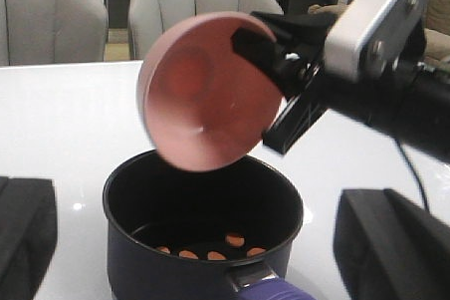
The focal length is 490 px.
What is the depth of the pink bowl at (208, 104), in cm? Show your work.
Real size ≈ 12.5 cm
Edges: (200, 15), (217, 167)
Size in pixels = √((217 - 200)² + (167 - 15)²) = 153 px
Distance from the camera = focal length · real size / size in pixels = 490 · 12.5 / 153 = 40.0 cm
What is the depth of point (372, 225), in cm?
9.0
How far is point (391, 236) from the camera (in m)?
0.088
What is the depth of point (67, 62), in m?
1.309
